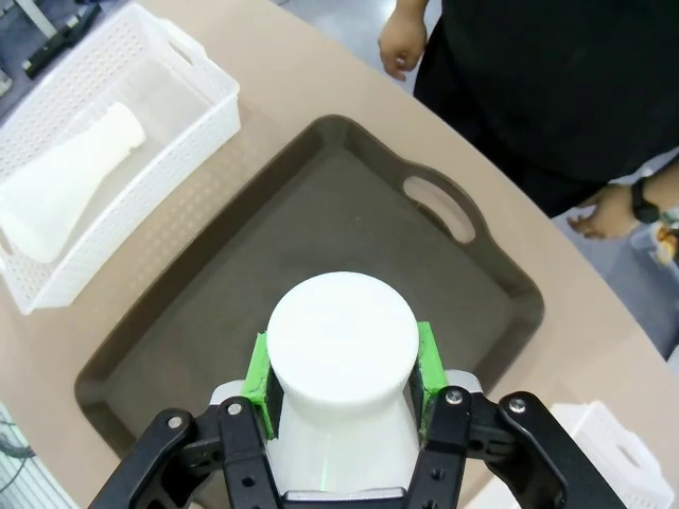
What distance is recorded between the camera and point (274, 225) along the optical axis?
1.169 ft

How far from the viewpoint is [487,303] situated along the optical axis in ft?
1.155

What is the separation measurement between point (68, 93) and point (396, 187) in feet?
1.263

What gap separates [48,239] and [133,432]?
21.0 centimetres

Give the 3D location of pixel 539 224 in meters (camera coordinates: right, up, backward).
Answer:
(0.212, 0.041, -0.371)

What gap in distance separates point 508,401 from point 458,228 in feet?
0.915

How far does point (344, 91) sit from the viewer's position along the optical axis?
387 millimetres

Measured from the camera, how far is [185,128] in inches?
14.71

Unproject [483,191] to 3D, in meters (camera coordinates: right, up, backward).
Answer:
(0.147, 0.074, -0.374)

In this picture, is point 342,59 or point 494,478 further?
point 342,59

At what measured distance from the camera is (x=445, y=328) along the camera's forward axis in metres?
0.347

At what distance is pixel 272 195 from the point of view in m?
0.357

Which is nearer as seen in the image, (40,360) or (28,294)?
(28,294)

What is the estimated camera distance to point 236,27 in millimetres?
401

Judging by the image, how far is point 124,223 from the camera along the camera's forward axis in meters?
0.323

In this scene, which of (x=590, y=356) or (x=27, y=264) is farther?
(x=590, y=356)

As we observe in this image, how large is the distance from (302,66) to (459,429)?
40.7cm

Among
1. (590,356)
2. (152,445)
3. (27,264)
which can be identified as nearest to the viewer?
(152,445)

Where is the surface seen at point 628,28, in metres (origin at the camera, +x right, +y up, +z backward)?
(0.243, 0.198, -0.211)

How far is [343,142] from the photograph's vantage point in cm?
36.3

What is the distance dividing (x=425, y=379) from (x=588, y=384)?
1.125 ft

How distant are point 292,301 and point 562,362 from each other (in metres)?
0.339

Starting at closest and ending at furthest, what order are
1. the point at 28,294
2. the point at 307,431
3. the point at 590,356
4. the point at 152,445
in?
the point at 152,445 < the point at 307,431 < the point at 28,294 < the point at 590,356
